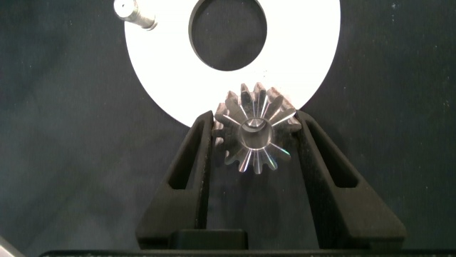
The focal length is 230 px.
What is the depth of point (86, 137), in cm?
18.6
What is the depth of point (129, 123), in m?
0.178
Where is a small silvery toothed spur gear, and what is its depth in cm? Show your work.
Location: (257, 121)
Endpoints: (215, 114), (284, 139)
Size in pixels = sqrt((284 - 215)**2 + (139 - 114)**2) = 73 px
Physical size ~ 3.5 cm
Depth = focal length * physical size / size in pixels = 230 * 3.5 / 73 = 11.0 cm
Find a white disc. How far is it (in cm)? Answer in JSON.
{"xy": [186, 86], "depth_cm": 15.8}
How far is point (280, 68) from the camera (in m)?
0.146
